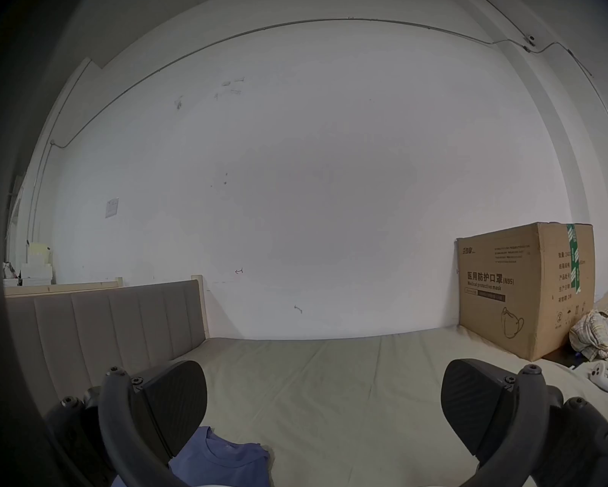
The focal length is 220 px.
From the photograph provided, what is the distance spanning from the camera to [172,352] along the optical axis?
0.842 m

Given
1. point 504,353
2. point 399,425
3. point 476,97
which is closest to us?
point 399,425

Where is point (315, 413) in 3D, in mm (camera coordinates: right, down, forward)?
(21, 455, 461)

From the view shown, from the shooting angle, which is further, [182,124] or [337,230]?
[182,124]

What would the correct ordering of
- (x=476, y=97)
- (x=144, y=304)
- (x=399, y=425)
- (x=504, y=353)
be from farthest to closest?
(x=476, y=97) → (x=144, y=304) → (x=504, y=353) → (x=399, y=425)

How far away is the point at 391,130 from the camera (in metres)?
1.165

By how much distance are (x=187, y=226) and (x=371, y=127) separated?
4.404 ft

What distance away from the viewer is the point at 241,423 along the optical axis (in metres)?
0.414

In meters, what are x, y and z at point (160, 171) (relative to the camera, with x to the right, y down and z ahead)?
(-1.133, -0.570, 1.409)

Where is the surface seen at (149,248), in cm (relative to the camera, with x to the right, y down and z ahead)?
(-115.4, 2.1, 135.7)

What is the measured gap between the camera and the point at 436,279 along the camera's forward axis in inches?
41.56

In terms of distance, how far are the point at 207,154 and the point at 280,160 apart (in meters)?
0.556

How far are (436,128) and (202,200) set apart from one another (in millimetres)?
1615

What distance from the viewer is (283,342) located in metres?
1.080

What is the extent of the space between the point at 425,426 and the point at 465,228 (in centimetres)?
113.1

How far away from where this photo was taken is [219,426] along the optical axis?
39.3 cm

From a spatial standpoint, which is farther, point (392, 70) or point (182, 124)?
point (182, 124)

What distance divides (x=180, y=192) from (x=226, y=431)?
143.8 cm

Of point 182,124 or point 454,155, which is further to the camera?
point 182,124

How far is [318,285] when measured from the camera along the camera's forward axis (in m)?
1.154

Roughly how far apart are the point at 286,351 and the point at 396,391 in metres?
0.578

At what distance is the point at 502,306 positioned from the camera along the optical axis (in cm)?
61.9

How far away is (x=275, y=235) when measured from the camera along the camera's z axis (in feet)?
3.992
